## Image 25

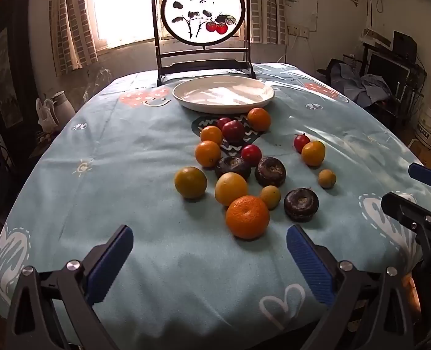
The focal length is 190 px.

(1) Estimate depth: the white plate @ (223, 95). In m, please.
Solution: 0.472
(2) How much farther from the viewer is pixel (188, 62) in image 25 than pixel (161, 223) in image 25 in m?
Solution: 0.413
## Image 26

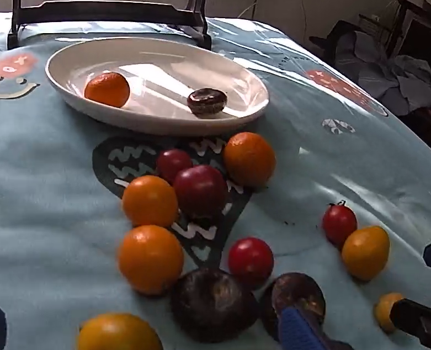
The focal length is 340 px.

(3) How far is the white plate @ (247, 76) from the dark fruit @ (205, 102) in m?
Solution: 0.119
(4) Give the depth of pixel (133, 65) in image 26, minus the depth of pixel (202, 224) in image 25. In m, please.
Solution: 0.234
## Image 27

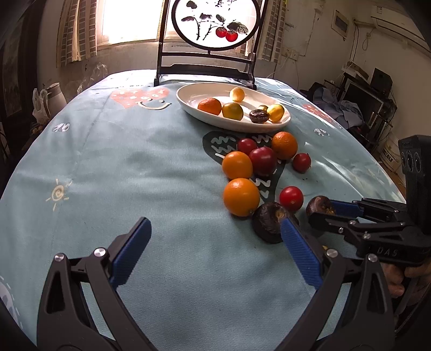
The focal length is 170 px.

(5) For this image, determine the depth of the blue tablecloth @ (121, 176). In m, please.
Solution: 0.179
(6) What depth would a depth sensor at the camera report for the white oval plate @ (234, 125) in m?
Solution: 0.256
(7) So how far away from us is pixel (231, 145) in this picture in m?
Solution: 0.265
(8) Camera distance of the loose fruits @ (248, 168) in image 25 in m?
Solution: 0.245
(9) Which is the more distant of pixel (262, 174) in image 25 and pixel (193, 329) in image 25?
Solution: pixel (262, 174) in image 25
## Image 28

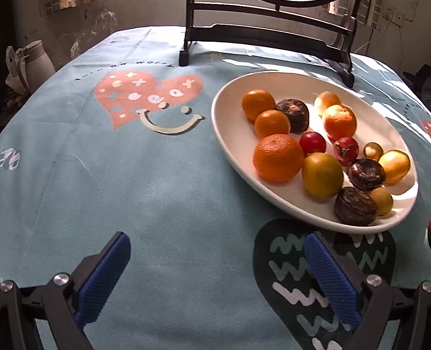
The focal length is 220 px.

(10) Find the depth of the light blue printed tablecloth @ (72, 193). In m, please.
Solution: 0.176
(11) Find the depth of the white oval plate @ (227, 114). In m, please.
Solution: 0.239
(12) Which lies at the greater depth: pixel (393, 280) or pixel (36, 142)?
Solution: pixel (36, 142)
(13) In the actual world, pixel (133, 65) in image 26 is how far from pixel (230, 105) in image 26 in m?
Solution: 0.148
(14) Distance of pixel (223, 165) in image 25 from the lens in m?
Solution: 0.246
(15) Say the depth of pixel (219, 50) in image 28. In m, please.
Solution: 0.411
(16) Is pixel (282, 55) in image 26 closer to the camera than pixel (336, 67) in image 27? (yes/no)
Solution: Yes.
